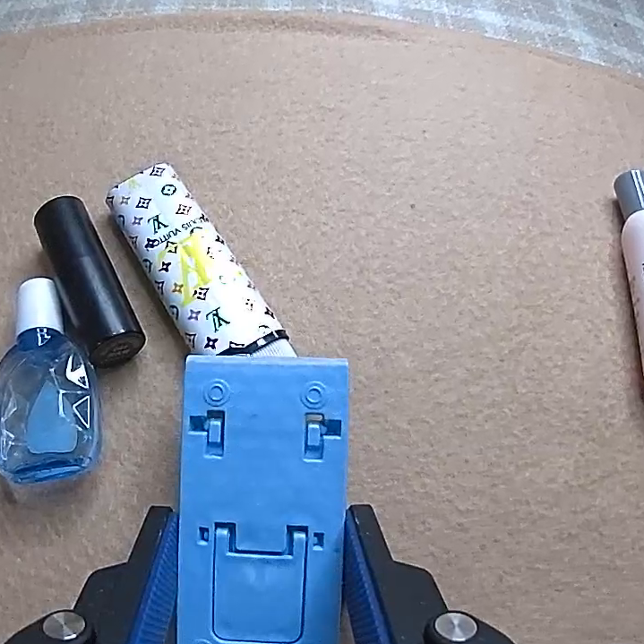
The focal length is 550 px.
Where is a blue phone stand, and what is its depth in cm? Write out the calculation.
Location: (261, 528)
Edge pixels: (178, 519), (344, 527)
Span in pixels = sqrt((344 - 178)^2 + (527 - 519)^2) = 166 px
Actual span: about 3.6 cm
Depth = focal length * actual span / span in pixels = 550 * 3.6 / 166 = 11.9 cm
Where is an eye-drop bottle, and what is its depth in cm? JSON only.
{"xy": [46, 410], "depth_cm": 13.2}
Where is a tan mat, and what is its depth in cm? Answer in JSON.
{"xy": [480, 186], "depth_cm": 16.2}
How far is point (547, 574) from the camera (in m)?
0.124
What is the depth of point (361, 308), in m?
0.150
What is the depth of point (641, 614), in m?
0.117
